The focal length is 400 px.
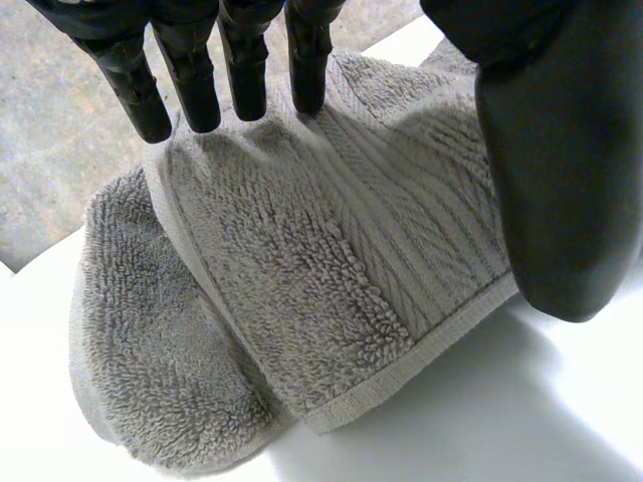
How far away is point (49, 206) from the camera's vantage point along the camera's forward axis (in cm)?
62.1

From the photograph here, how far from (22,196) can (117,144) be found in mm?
162

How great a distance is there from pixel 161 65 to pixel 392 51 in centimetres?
36.6

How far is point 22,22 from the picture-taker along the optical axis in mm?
533

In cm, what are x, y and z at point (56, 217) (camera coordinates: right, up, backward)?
(-42.8, 4.4, -63.1)

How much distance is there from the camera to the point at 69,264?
53.1 centimetres

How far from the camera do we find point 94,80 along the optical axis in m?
0.584

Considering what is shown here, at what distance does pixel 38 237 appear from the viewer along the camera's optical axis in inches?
24.84

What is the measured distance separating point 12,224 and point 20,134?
143mm

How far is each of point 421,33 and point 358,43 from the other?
114 millimetres

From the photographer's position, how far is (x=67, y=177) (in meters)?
0.616

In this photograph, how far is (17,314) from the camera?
0.456 m

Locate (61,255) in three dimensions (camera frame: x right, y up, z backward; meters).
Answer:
(-0.385, -0.017, -0.577)

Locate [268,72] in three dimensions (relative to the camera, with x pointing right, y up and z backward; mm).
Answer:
(-91, 292, -667)

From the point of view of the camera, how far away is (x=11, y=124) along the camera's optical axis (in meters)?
0.567

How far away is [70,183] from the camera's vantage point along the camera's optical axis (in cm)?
62.0

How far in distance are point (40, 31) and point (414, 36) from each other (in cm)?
55.6
